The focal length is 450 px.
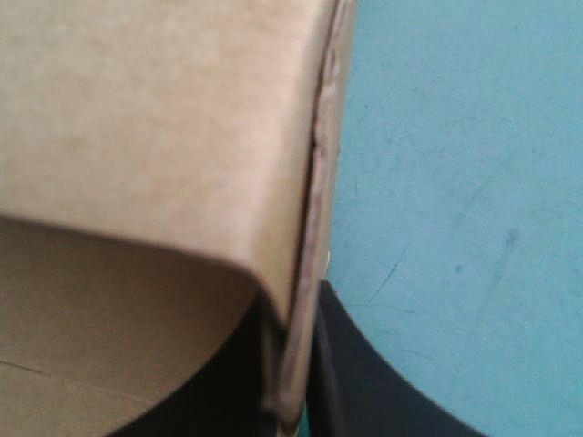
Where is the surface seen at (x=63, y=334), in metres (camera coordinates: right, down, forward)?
(-0.077, 0.047, 0.155)

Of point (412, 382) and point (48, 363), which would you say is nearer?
point (48, 363)

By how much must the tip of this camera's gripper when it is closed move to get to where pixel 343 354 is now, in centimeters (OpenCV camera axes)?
(0.9, -0.3, -3.9)

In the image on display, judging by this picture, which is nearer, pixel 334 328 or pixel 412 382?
pixel 334 328

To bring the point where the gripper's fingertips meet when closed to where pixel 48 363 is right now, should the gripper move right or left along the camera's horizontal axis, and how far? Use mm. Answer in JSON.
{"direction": "left", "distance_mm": 84}

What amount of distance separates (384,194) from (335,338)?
192mm

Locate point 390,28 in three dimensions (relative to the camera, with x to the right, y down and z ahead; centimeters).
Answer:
(6.7, -11.3, 30.3)

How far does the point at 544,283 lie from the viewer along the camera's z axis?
0.843ft

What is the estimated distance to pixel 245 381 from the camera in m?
0.07

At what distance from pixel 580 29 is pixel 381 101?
14.2 centimetres

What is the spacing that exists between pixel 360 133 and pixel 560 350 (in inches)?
6.52

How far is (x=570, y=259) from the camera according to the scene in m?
0.26

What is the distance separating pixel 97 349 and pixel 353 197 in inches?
6.53

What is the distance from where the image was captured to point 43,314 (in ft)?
0.51

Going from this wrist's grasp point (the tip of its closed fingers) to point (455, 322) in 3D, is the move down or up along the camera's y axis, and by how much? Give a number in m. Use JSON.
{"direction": "down", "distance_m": 0.038}

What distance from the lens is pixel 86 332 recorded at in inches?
6.08

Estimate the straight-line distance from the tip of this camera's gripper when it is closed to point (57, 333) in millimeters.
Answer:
88

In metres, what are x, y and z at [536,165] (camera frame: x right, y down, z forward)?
(0.149, -0.019, 0.275)

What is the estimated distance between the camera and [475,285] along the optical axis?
258 mm

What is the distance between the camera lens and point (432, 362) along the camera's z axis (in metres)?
0.25

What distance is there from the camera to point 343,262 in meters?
0.26

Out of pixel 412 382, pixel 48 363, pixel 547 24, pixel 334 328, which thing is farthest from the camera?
pixel 547 24

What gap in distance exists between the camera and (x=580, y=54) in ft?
0.96

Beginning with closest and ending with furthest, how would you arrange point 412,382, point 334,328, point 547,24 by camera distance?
point 334,328
point 412,382
point 547,24

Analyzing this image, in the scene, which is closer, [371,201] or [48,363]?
[48,363]

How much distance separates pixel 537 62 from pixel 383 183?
0.428ft
